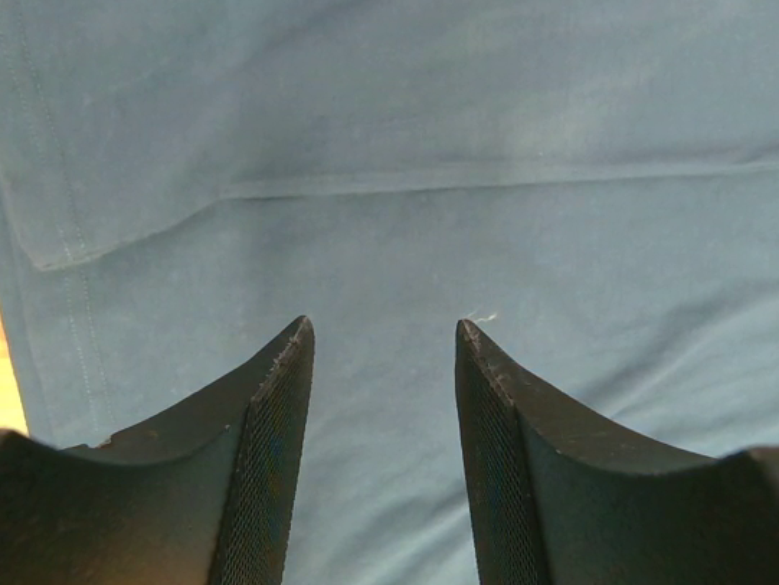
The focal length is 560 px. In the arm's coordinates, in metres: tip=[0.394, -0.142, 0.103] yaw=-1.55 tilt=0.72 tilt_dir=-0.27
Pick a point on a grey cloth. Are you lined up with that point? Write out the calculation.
Grey cloth: pixel (385, 123)
Spot straight below the gripper: (332, 268)
Gap right in the image ≈ 0.021 m
Gap up in the image ≈ 0.060 m
Image right, in the arm's axes = (cos(yaw), sin(yaw)) = (cos(-1.55), sin(-1.55)) = (0.021, -1.000)
Image up, in the arm's axes = (-sin(yaw), cos(yaw)) = (1.000, 0.021)
Move = gap right * image right + gap up * image up = 0.021 * (0.021, -1.000) + 0.060 * (1.000, 0.021) = (0.060, -0.020) m
New position = tip + move = (0.394, -0.142) + (0.060, -0.020) = (0.454, -0.162) m
Distance to move = sqrt(0.060^2 + (-0.020)^2) = 0.063 m
Lined up (within 0.02 m)? 0.063 >= 0.02, so no
